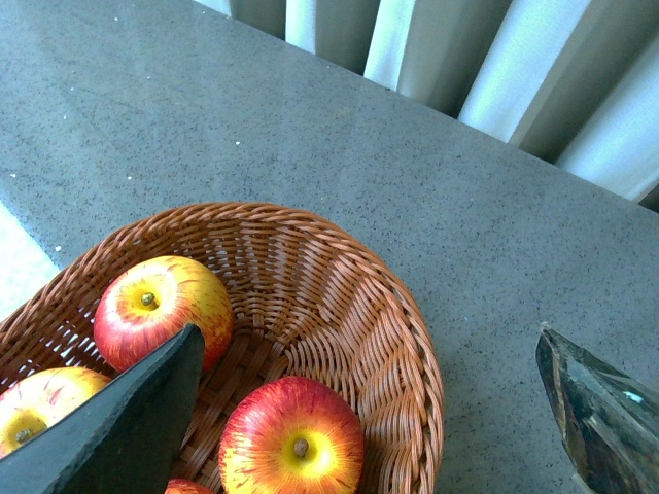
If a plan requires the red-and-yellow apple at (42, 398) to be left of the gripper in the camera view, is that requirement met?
yes
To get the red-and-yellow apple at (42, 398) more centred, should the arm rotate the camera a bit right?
no
